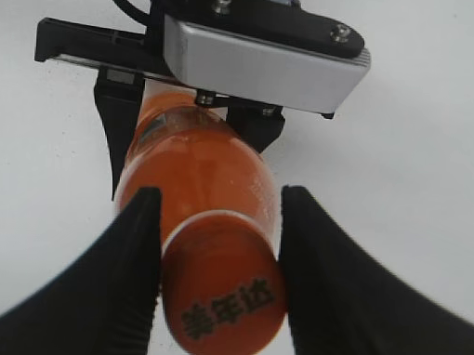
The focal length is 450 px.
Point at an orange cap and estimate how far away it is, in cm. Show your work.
Location: (222, 282)
Edge pixels: (163, 290), (283, 282)
Size in pixels = √((283 − 163)² + (290 − 282)²) = 120 px
Real size ≈ 2.7 cm
Depth = focal length × real size ÷ size in pixels = 450 × 2.7 ÷ 120 = 10.1 cm
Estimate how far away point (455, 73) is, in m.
0.358
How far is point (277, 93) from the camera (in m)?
0.153
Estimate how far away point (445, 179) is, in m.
0.371
